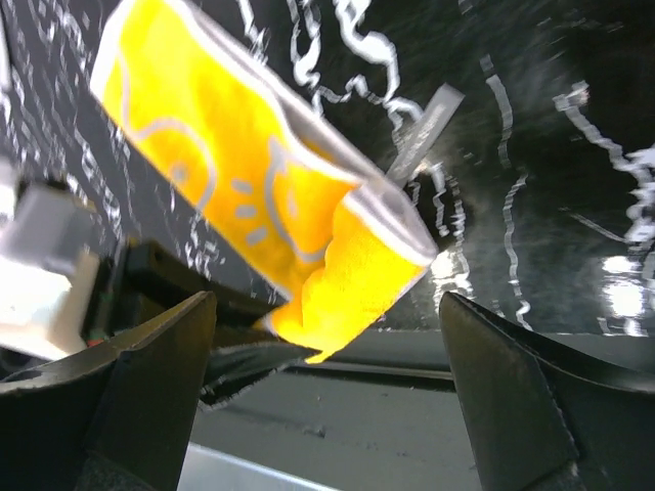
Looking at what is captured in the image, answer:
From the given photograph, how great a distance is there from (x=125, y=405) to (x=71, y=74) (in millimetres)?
409

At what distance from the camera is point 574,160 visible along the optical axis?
0.18 m

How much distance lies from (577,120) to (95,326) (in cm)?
23.8

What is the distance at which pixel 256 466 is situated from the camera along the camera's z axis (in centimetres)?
42.5

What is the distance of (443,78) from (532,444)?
0.18 m

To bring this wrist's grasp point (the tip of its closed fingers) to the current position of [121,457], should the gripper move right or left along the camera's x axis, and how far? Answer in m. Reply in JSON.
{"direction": "left", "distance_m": 0.042}

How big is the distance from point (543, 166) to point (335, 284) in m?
0.12

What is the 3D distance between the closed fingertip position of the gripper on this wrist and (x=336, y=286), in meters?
0.06

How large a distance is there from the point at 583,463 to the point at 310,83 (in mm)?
232

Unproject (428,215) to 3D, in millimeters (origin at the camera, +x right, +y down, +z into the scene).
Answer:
(56, -20, 232)

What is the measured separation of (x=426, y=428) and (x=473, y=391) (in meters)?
0.19

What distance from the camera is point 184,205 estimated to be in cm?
35.0

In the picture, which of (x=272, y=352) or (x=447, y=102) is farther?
(x=272, y=352)

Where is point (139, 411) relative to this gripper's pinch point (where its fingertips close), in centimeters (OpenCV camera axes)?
(-4.2, 1.8, -5.8)

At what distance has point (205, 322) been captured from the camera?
0.452 ft

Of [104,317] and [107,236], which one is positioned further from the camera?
[107,236]

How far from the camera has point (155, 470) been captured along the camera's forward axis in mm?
98

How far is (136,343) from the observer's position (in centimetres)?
9.6

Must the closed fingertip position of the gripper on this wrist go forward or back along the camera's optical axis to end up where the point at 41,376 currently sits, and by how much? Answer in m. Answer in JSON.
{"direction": "back", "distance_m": 0.075}

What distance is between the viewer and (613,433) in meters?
0.06

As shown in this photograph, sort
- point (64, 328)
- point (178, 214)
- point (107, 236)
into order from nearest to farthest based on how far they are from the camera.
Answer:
point (64, 328), point (178, 214), point (107, 236)

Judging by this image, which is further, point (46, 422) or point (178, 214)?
point (178, 214)

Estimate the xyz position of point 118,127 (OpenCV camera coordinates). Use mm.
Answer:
(-195, -112, 364)

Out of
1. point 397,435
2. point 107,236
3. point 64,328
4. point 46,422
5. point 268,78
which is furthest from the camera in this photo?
point 107,236

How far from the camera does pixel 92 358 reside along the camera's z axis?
87 millimetres

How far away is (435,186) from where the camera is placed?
0.736 feet

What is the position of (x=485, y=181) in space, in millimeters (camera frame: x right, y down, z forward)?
(80, -36, 209)
